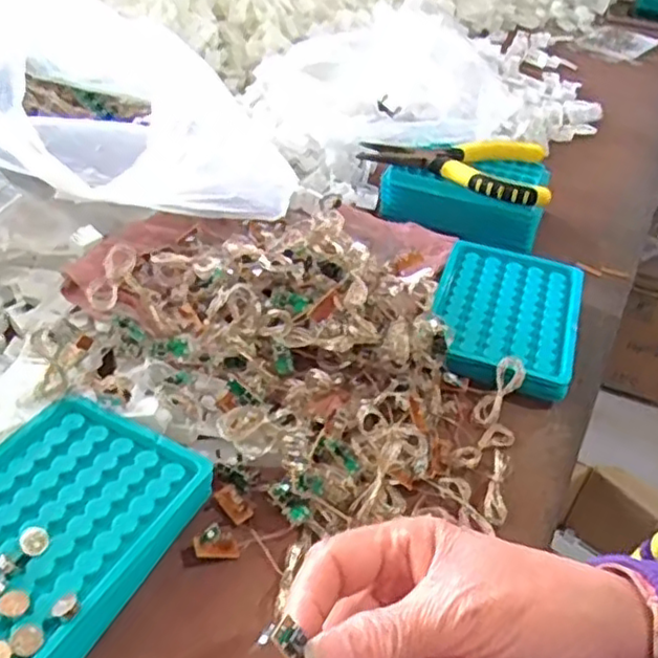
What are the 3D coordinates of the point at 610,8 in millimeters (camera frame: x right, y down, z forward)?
(481, -548, 1196)

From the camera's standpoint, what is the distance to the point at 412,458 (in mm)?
367

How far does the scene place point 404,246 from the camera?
552 mm

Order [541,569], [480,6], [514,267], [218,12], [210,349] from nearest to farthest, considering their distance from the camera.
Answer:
[541,569] → [210,349] → [514,267] → [218,12] → [480,6]

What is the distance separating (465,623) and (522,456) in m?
0.192

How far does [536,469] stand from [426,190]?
0.864 feet

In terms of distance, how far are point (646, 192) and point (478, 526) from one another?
0.467 metres

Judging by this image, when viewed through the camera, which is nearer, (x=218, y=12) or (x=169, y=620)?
(x=169, y=620)

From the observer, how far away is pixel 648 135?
82.5 centimetres

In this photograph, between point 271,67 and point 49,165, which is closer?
point 49,165

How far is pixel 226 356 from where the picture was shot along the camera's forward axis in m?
0.395

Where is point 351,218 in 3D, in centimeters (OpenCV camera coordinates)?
(1.8, -9.1, 57.2)

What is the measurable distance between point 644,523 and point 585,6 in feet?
2.767

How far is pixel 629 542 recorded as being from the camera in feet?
3.822

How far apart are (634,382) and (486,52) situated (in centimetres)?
88.1

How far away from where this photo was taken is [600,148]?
762mm

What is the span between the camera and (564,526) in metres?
1.207

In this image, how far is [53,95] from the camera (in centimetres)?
51.9

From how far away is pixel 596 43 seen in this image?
1044 millimetres

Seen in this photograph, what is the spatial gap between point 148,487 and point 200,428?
0.186 feet

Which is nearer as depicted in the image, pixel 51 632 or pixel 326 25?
pixel 51 632

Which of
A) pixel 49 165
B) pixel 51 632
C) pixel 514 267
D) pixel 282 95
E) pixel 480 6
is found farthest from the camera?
pixel 480 6

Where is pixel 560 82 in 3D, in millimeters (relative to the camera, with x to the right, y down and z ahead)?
(292, -312, 884)
